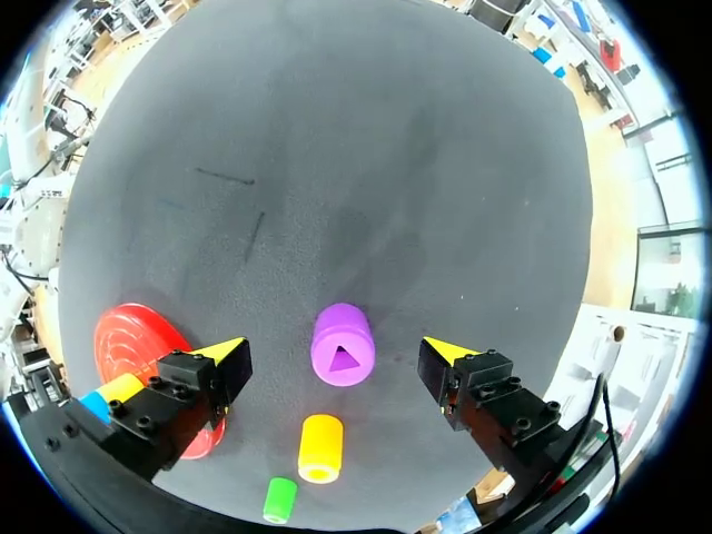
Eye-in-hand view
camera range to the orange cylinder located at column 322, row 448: 11.9cm
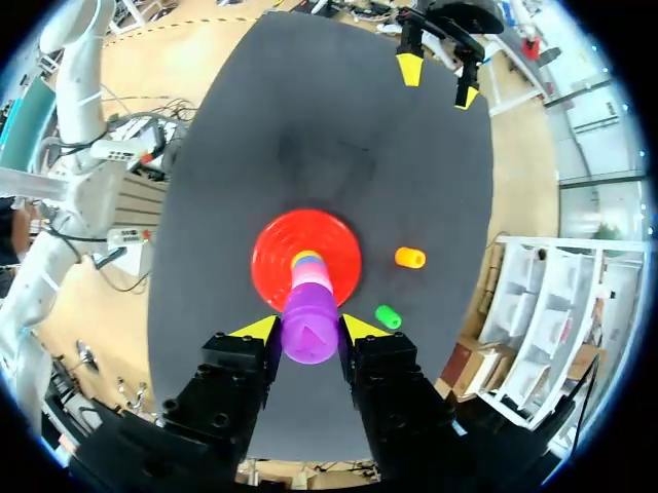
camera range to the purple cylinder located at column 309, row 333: 10.6cm
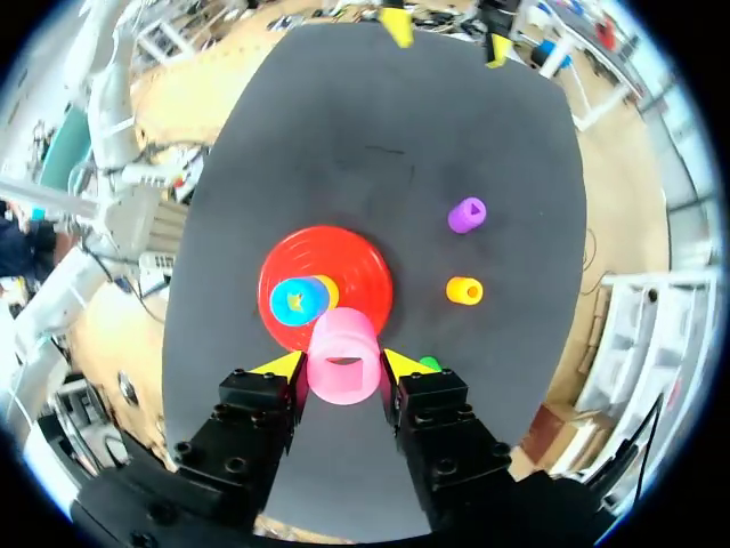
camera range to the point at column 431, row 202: 29.8cm
